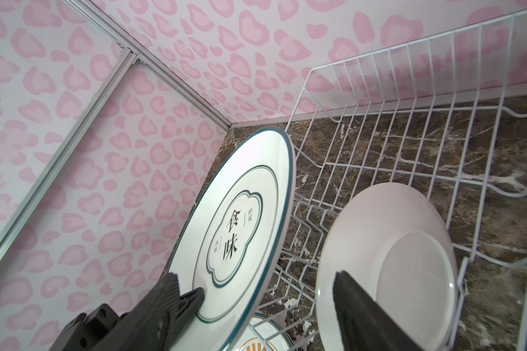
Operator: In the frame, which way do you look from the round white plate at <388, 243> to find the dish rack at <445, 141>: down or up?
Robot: up
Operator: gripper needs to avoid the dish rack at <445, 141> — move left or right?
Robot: left
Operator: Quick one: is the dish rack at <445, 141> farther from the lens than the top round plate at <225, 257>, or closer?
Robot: farther
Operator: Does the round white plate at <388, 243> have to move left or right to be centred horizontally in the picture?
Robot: left
